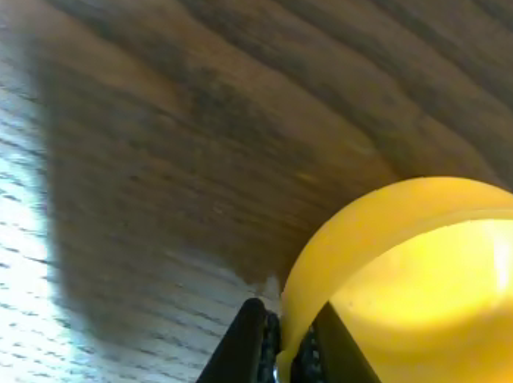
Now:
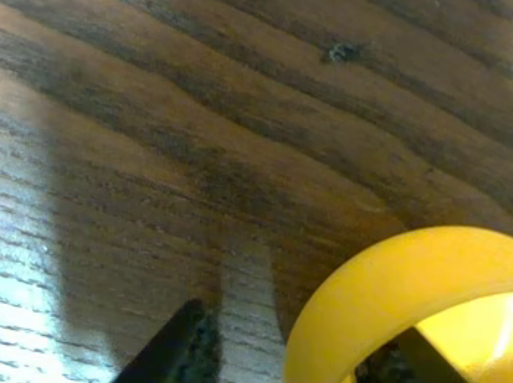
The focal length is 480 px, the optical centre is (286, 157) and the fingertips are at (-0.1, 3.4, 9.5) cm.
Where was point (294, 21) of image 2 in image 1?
out of view
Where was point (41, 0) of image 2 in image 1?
out of view
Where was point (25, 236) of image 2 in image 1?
out of view
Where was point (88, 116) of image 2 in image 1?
[73, 18]
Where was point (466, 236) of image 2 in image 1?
[452, 185]
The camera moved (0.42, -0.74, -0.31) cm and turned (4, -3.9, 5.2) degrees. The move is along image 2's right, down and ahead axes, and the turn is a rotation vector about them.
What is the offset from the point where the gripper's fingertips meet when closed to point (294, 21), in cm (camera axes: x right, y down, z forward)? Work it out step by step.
Match in image 1: out of view, so can't triangulate
Depth by eye ≈ 9.2 cm
Right of the camera = (x - centre x) × depth / focal length = (294 - 286) × 9.2 / 480 = 0.2 cm
Down from the camera = (y - centre y) × depth / focal length = (21 - 157) × 9.2 / 480 = -2.6 cm
Offset = (right, down, depth) - fingertips = (0.2, -2.6, 9.2) - (-0.1, 3.4, 9.5) = (0.3, -6.0, -0.3) cm
Is that point where the fingertips would close? no
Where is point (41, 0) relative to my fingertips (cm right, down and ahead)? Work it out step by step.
Match in image 1: out of view, so can't triangulate
Depth by eye ≈ 8.4 cm
Right of the camera = (x - centre x) × depth / focal length = (41 - 286) × 8.4 / 480 = -4.3 cm
Down from the camera = (y - centre y) × depth / focal length = (0 - 157) × 8.4 / 480 = -2.7 cm
Offset = (right, down, depth) - fingertips = (-4.3, -2.7, 8.4) - (-0.1, 3.4, 9.5) = (-4.2, -6.1, -1.1) cm
Is that point where the fingertips would close? no
